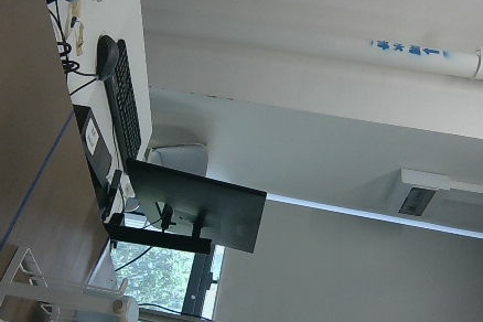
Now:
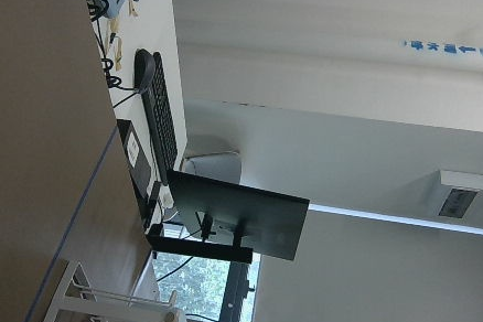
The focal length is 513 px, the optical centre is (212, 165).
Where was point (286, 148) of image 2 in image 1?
[252, 142]
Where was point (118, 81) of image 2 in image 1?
[76, 66]
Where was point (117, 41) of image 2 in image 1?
[78, 25]
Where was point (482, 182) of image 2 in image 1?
[441, 181]
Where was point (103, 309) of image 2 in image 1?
[52, 296]
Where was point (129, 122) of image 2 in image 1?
[88, 109]
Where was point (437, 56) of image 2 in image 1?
[401, 57]
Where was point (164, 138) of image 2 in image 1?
[128, 127]
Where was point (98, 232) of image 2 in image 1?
[51, 218]
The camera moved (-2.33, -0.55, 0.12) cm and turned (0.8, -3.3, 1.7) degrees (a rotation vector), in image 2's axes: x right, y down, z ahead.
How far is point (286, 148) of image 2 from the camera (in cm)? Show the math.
In image 1: (252, 142)
Lens distortion: small
Without the rotation = (252, 142) rotated by (-0.8, 3.3, -1.7) degrees = (281, 147)
Parallax in x = 281 - 286 = -5 px, too small to triangulate
Depth ~ 267.3 cm
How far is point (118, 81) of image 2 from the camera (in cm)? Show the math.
In image 1: (76, 66)
Lens distortion: small
Without the rotation = (76, 66) rotated by (-0.8, 3.3, -1.7) degrees = (105, 78)
Parallax in x = 105 - 118 = -13 px
Pixels from centre = 105 - 212 = -107 px
Depth = (focal length * move right - pixels from centre * move ahead) / parallax = (513 * (-2.33) - (-107) * 0.12) / (-13) = (-1195.29 - (-12.84)) / (-13) = -1182.45 / (-13) = 91.0 cm
